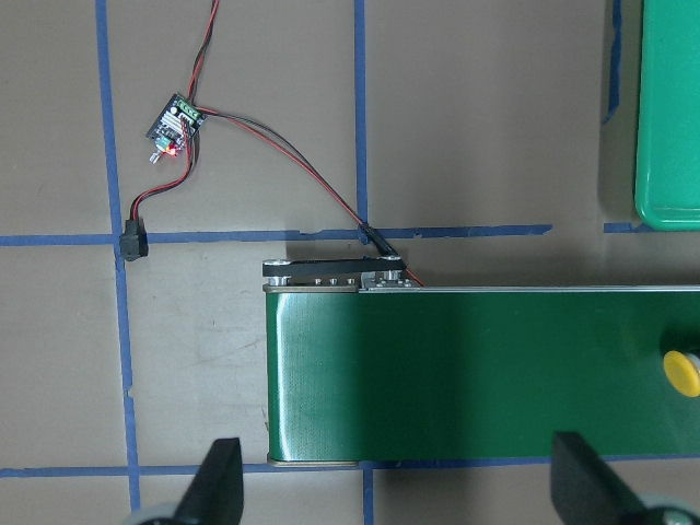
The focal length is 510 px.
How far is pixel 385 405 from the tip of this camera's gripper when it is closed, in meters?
0.288

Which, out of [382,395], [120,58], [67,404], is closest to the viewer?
[382,395]

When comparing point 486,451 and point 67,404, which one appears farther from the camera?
point 67,404

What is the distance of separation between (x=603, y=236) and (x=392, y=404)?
0.879 ft

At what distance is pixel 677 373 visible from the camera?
16.58 inches

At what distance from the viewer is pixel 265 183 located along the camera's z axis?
0.492 m

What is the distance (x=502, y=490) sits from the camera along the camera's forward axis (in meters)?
0.529

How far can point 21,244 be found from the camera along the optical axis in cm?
49.6

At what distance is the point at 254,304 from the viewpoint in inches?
19.90

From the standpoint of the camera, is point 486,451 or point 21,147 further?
point 21,147

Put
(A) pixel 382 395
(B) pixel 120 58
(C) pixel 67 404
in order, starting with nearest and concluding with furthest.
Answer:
(A) pixel 382 395 → (B) pixel 120 58 → (C) pixel 67 404

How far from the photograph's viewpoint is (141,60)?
477 mm

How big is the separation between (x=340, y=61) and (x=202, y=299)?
266 millimetres

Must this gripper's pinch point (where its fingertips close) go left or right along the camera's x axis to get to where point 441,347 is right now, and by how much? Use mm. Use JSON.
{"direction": "right", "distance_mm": 63}

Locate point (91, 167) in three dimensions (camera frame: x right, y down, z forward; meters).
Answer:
(-0.252, -0.093, 0.488)

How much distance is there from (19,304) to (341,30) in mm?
414

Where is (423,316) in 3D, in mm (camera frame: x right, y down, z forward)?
(60, 45, 433)

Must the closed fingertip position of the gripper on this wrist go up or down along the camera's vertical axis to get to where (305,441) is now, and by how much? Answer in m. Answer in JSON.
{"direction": "down", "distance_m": 0.097}

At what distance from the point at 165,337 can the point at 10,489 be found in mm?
234

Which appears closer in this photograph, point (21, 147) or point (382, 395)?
point (382, 395)

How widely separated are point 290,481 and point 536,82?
1.538 feet

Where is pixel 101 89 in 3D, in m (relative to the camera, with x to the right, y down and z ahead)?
(-0.238, -0.166, 0.480)

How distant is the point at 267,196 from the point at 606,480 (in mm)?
419

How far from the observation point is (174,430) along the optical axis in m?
0.519

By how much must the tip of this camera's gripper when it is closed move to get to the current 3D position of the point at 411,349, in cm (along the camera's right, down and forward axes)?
(3.8, 1.6, 27.6)

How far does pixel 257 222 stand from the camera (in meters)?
0.496

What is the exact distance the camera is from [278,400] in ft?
1.439
